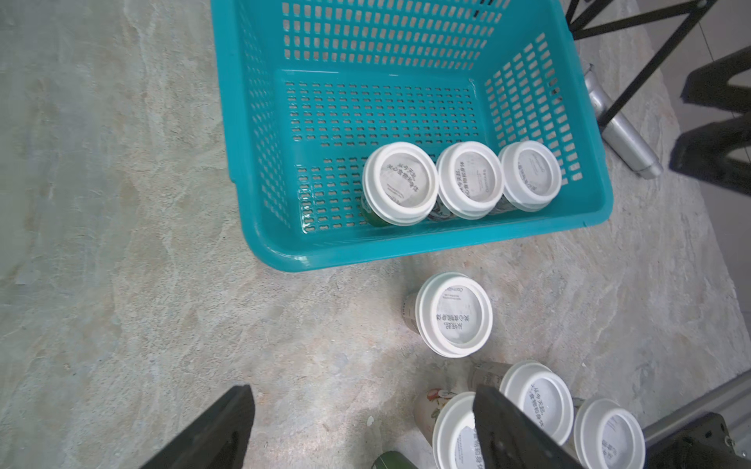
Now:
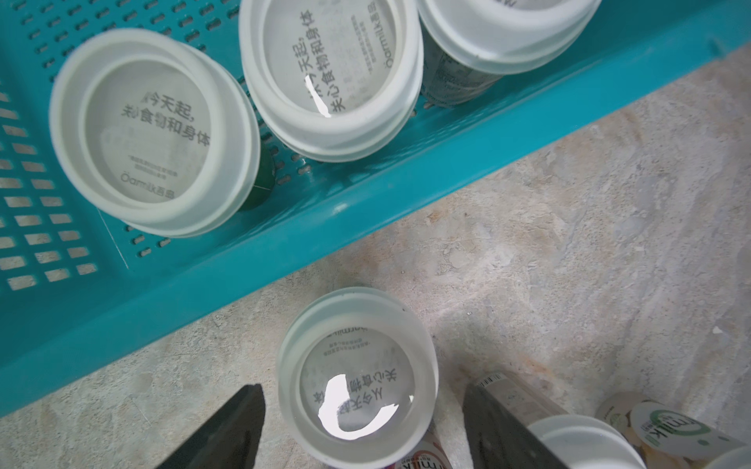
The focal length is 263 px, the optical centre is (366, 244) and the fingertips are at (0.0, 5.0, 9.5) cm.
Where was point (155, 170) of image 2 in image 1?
[395, 192]
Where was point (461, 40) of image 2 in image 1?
[512, 193]
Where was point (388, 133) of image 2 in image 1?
[483, 214]
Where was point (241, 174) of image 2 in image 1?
[430, 209]
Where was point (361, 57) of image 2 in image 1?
[478, 184]
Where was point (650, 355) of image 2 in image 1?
[557, 371]
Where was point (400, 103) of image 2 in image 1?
[491, 205]
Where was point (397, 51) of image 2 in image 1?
[495, 188]
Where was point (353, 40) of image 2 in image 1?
[476, 178]
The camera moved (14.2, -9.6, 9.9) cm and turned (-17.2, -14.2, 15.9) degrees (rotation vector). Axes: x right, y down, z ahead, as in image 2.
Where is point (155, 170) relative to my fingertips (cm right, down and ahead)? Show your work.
Same point in image 1: (395, 192)
Lens distortion: small
Corrected for the turn = (395, 192) rotated by (17.2, 14.2, -15.9) degrees = (441, 79)
Shift in x = 441 - 155 = 286 px
Pixels from centre = 441 - 366 = 75 px
Depth = (focal length * move right - pixels from centre * move ahead) / shift = (263 * 14.2 - 75 * 9.9) / 286 = (3734.6 - 742.5) / 286 = 2992.1 / 286 = 10.5 cm
Right of the camera ~ -8.4 cm
Down from the camera ~ -2.8 cm
From the fingertips = (right, down, depth) - fingertips = (-8.4, -2.8, 10.5) - (0.0, 5.0, 9.5) = (-8.4, -7.8, 1.0) cm
Would the fingertips close on that exact spot? no
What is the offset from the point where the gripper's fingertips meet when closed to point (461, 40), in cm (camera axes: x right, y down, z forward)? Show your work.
Same point in image 1: (512, 193)
Lens distortion: small
Corrected for the turn = (512, 193) rotated by (17.2, 14.2, -15.9) degrees = (605, 15)
Shift in x = 605 - 461 = 144 px
Pixels from centre = 605 - 366 = 239 px
Depth = (focal length * move right - pixels from centre * move ahead) / shift = (263 * 14.2 - 239 * 9.9) / 144 = (3734.6 - 2366.1) / 144 = 1368.5 / 144 = 9.5 cm
Right of the camera ~ 3.4 cm
Down from the camera ~ -6.9 cm
From the fingertips = (right, down, depth) - fingertips = (3.4, -6.9, 9.5) - (0.0, 5.0, 9.5) = (3.4, -11.9, 0.0) cm
Would the fingertips close on that exact spot? no
